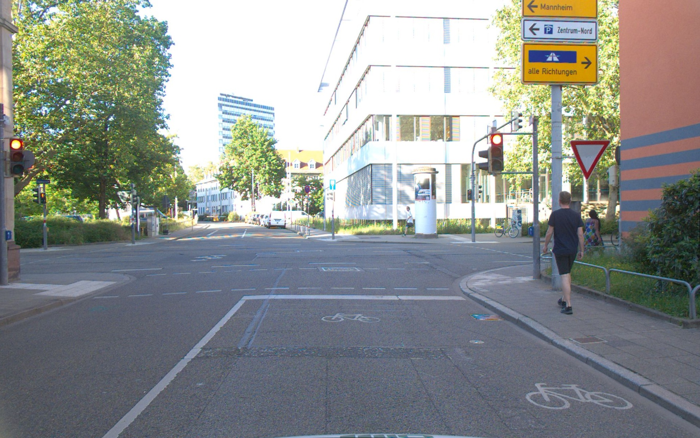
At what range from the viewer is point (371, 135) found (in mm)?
47253

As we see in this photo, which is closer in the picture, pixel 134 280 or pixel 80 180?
pixel 134 280

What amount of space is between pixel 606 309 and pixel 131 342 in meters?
6.92

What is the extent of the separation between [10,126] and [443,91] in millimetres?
37927

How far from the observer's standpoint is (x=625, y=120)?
1712 centimetres

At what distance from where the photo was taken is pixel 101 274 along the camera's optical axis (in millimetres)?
17065

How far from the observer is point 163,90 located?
40.8 m

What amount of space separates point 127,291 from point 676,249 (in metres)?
11.0

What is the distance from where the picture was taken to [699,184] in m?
8.58

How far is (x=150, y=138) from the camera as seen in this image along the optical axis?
145ft

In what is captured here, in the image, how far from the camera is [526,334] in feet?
26.4

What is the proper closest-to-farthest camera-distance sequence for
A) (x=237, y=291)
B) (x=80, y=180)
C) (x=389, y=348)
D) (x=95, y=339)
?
(x=389, y=348), (x=95, y=339), (x=237, y=291), (x=80, y=180)

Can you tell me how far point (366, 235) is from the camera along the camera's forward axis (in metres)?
39.6

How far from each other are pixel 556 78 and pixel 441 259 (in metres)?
9.47

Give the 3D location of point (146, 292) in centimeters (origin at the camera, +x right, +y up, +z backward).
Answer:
(-456, -159, -1280)

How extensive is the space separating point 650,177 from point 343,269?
8721 millimetres

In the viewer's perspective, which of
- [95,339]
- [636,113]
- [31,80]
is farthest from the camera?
[31,80]

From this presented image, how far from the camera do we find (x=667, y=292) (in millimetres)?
9003

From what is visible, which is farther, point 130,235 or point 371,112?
point 371,112

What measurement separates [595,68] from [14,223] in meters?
13.7

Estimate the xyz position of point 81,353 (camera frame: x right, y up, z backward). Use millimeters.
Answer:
(-3283, -1577, -7050)

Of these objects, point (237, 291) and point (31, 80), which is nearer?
point (237, 291)

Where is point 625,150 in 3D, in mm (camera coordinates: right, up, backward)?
(7858, 1795, -17158)
